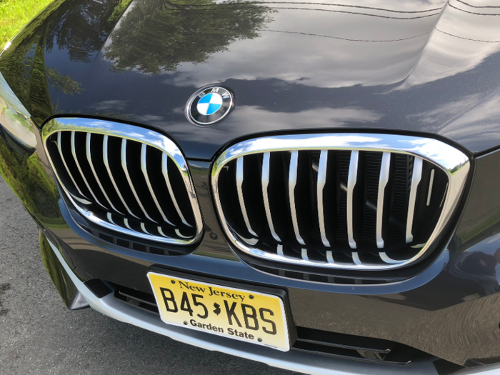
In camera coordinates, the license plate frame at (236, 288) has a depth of 4.6 ft.
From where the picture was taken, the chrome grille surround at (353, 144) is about 4.1 ft away.
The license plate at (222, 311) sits 4.7 ft from the camera.
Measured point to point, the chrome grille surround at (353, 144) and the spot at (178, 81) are 1.2 ft apart.
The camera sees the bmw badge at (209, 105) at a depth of 4.5 ft.
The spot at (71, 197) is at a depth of 5.1 ft.
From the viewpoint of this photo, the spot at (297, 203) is 4.4 ft away.
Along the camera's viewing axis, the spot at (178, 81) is 4.7 ft out.
